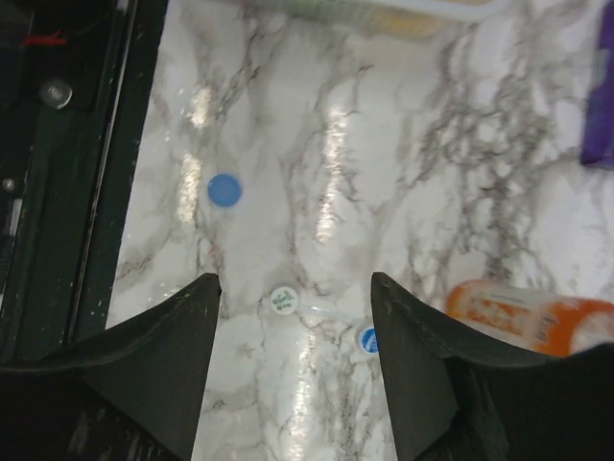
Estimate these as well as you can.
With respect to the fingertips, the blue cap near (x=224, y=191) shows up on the left side of the frame.
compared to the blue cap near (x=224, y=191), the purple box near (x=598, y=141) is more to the right in this shot.
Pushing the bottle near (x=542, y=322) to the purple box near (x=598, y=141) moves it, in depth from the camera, farther
